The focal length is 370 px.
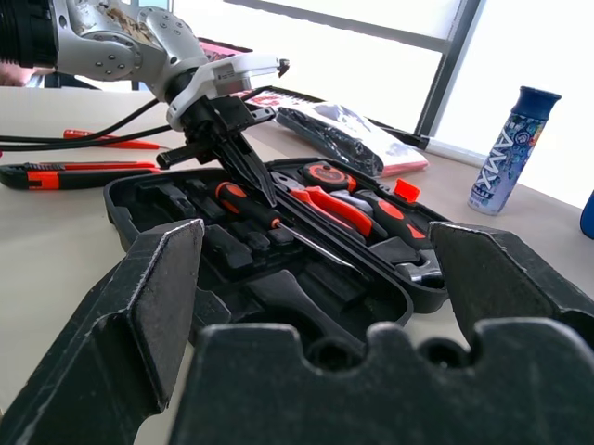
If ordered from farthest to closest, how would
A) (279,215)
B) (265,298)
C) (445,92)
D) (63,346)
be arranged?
(445,92) > (279,215) > (265,298) > (63,346)

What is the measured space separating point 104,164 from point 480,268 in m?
0.355

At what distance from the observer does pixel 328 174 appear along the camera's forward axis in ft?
1.379

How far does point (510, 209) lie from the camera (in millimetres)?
525

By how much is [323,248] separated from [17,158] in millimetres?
333

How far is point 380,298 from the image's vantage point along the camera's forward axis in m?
0.254

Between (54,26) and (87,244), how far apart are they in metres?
0.161

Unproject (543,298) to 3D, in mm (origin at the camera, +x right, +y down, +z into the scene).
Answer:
(43, 13, 61)

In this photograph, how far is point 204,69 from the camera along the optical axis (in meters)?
0.272

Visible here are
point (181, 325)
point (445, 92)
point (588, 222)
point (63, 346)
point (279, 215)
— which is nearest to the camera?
point (63, 346)

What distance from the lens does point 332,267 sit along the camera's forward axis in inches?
10.74

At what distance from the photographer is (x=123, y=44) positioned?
11.18 inches

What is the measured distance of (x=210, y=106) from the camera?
0.299 m

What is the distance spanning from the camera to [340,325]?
0.741 ft

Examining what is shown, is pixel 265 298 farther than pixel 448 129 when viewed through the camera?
No

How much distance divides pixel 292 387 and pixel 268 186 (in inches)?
10.89

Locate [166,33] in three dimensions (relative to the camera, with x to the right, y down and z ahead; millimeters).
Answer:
(-106, -157, 305)

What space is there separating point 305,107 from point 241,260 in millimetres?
434

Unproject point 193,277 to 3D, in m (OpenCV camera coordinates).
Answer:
(-0.025, 0.015, 0.094)

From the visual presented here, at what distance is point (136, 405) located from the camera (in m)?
0.064

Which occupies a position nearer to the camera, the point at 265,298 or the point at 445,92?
the point at 265,298

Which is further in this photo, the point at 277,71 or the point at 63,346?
the point at 277,71

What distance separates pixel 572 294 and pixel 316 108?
599 millimetres
